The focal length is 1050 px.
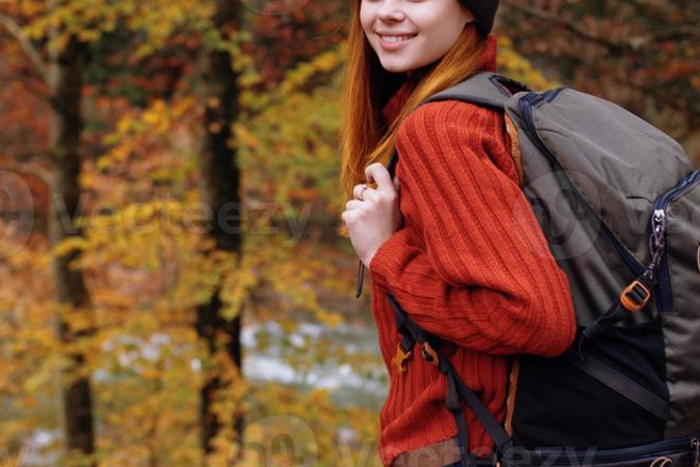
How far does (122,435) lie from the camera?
12.1 metres

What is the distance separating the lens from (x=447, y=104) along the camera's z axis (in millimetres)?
1935

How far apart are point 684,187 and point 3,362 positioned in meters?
9.30

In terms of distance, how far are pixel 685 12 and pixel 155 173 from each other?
519 centimetres

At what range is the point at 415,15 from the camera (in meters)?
2.07

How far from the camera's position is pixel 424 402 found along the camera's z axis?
1.99 m

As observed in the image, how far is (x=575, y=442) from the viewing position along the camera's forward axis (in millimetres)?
1861

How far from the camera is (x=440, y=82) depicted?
206cm

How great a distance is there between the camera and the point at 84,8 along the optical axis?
32.2ft

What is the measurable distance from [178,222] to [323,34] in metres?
2.45

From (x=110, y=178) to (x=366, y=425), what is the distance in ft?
22.6

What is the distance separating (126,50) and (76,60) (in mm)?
6669

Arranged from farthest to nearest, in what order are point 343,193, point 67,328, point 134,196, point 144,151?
1. point 144,151
2. point 134,196
3. point 67,328
4. point 343,193

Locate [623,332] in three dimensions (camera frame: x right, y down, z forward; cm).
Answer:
(47, 17, 182)

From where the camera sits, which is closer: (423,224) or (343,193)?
(423,224)

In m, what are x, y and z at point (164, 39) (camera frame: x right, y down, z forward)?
(-1.82, -1.91, 10.37)

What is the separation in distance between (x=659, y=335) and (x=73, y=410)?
9.57m

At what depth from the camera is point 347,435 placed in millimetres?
18418

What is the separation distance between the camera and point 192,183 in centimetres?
1014

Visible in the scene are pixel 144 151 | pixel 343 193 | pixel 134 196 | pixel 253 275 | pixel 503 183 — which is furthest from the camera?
pixel 144 151

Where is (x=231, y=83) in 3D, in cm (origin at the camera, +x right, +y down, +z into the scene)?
(-98, -123, 872)

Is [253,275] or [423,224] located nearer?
[423,224]

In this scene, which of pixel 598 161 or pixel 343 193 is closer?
pixel 598 161
